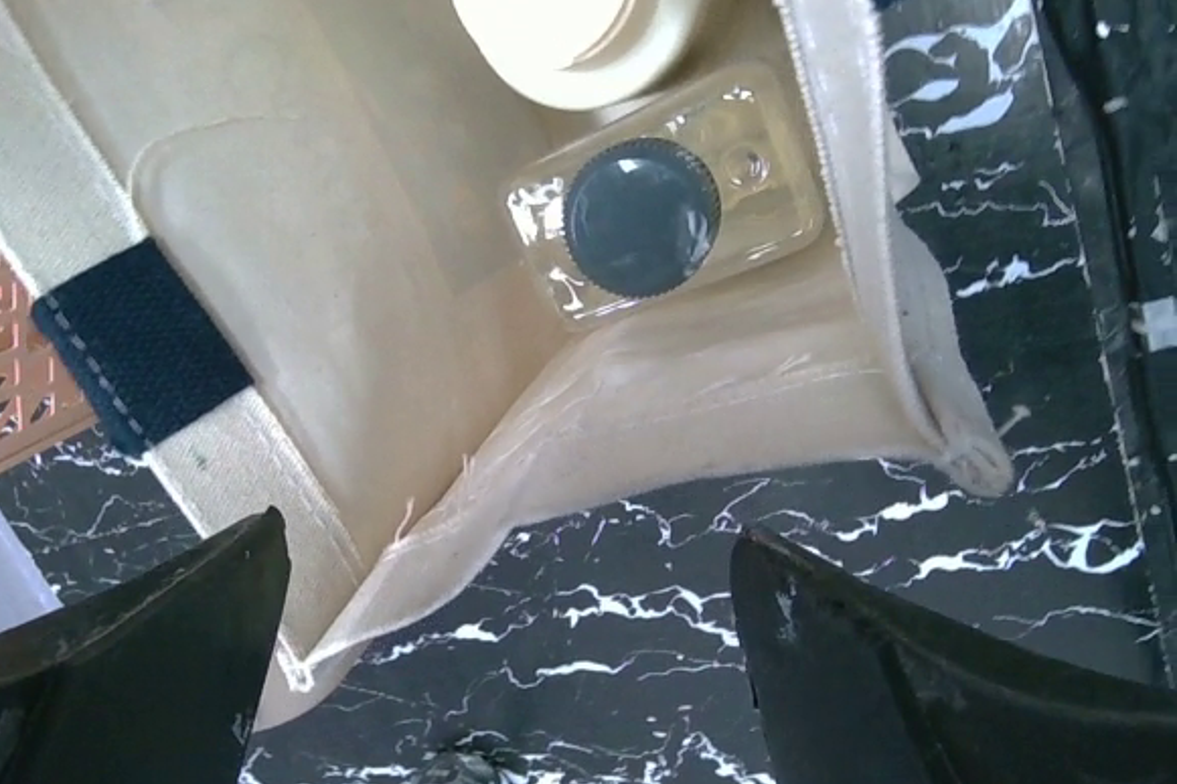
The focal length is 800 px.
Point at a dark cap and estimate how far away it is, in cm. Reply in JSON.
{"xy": [643, 207], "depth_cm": 17.9}
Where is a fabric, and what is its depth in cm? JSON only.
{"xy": [152, 363], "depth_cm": 16.8}
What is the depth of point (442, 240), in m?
0.228
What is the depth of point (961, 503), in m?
0.361
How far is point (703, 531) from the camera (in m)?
0.411
